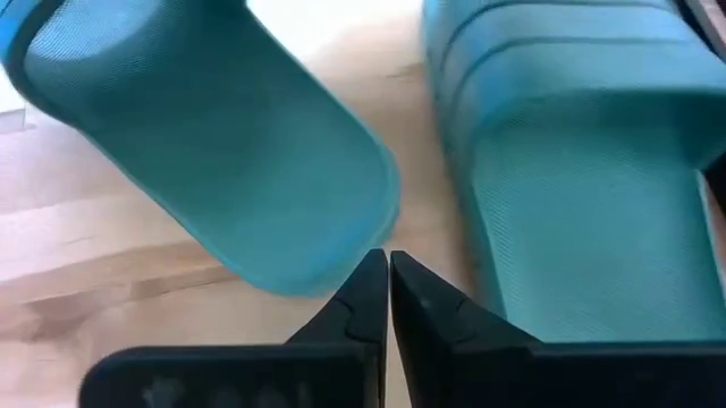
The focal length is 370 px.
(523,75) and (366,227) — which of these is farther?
(366,227)

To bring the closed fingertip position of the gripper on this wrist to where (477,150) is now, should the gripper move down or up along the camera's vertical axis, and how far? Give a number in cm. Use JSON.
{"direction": "up", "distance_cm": 4.0}

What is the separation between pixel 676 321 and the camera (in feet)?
0.466

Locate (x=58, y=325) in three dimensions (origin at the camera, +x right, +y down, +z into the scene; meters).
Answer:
(-0.131, 0.053, 0.159)

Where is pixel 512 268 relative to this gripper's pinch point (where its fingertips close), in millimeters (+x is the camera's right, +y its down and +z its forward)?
(49, 7, 37)

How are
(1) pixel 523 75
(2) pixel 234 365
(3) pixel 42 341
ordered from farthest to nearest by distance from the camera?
(3) pixel 42 341 → (1) pixel 523 75 → (2) pixel 234 365

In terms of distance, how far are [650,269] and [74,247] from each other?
0.819 ft

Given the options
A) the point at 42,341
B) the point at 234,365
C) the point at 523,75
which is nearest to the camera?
the point at 234,365

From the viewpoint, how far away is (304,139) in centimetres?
17.2

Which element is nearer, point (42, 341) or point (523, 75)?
point (523, 75)

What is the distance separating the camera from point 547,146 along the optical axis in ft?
0.499

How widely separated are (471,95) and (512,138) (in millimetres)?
24

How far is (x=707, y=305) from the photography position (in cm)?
14.4

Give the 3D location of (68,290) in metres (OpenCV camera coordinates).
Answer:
(-0.130, 0.039, 0.163)

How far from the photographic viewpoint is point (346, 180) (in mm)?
168

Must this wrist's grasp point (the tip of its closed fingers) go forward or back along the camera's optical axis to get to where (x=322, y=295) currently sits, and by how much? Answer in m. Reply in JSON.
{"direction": "forward", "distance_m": 0.049}

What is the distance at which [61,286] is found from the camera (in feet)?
0.537

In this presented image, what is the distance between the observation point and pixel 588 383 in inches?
1.41

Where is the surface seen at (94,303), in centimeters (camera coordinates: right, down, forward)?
(-11.7, 4.4, 16.1)

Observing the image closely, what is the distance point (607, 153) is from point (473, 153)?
0.195 ft

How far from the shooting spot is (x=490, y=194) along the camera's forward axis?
0.152 m

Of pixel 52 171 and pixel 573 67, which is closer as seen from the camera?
pixel 573 67

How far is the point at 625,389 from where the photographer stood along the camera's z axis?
36 mm

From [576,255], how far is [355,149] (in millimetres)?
104

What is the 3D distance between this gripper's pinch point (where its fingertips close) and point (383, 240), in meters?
0.056

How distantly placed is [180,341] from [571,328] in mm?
158

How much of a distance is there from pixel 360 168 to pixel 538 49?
0.279 ft
